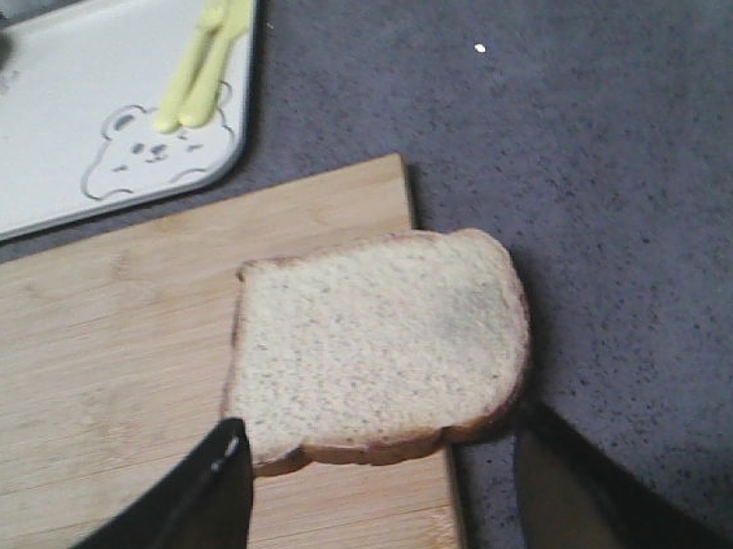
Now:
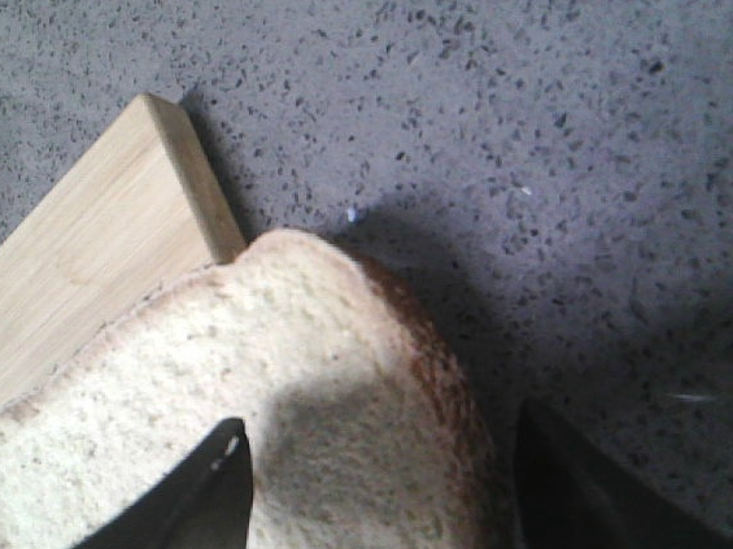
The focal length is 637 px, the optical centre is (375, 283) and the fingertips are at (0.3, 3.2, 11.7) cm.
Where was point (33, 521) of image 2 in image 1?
[270, 312]
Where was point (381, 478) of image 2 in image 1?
[488, 333]
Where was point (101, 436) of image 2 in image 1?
[336, 284]
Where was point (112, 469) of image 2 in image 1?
[337, 299]
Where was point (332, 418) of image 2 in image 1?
[472, 306]
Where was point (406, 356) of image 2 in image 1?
[518, 291]
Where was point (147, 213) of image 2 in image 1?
[380, 204]
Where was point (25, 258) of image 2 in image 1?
[286, 199]
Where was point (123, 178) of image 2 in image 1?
[373, 185]
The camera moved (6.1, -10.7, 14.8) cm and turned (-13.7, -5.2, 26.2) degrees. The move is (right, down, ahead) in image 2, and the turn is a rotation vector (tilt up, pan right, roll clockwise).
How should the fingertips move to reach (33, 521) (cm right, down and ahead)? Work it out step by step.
Match in image 1: (270, 312)
Lens distortion: small
Without the rotation = (270, 312) rotated by (13.7, 5.2, -26.2) degrees = (315, 195)
Shift in y = 195 - 521 = -326 px
Pixels from centre = 195 - 283 = -88 px
Depth = (focal length * move down - pixels from centre * move ahead) / shift = (637 * (-10.7) - (-88) * 14.8) / (-326) = (-6815.9 - (-1302.4)) / (-326) = -5513.5 / (-326) = 16.9 cm
Right of the camera = (x - centre x) * depth / focal length = (33 - 375) * 16.9 / 637 = -9.1 cm
Down from the camera = (y - centre y) * depth / focal length = (521 - 283) * 16.9 / 637 = 6.3 cm
From the fingertips = (right, down, depth) - fingertips = (-9.1, 6.3, 16.9) - (0.3, 3.2, 11.7) = (-9.4, 3.1, 5.2) cm
If I closed now, would that point be between the fingertips? no
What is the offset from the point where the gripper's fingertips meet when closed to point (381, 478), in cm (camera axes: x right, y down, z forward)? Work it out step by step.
Match in image 1: (488, 333)
Lens distortion: small
Without the rotation = (488, 333) rotated by (13.7, 5.2, -26.2) degrees = (526, 113)
Shift in y = 113 - 478 = -365 px
Pixels from centre = 113 - 283 = -170 px
Depth = (focal length * move down - pixels from centre * move ahead) / shift = (637 * (-10.7) - (-170) * 14.8) / (-365) = (-6815.9 - (-2516)) / (-365) = -4299.9 / (-365) = 11.8 cm
Right of the camera = (x - centre x) * depth / focal length = (381 - 375) * 11.8 / 637 = 0.1 cm
Down from the camera = (y - centre y) * depth / focal length = (478 - 283) * 11.8 / 637 = 3.6 cm
From the fingertips = (right, down, depth) - fingertips = (0.1, 3.6, 11.8) - (0.3, 3.2, 11.7) = (-0.2, 0.4, 0.1) cm
If I closed now, would that point be between the fingertips? yes
